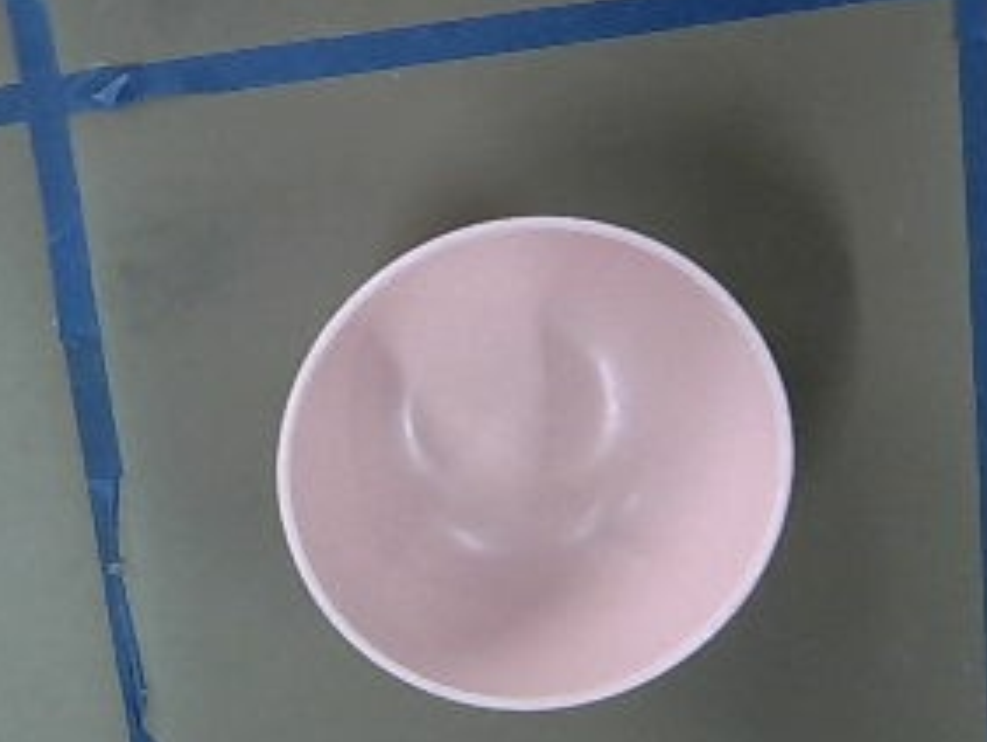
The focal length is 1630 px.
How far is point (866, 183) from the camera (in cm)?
42.0
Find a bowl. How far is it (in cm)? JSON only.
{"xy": [537, 425], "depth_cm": 42.5}
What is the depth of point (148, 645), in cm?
44.0
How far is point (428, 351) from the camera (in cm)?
41.9
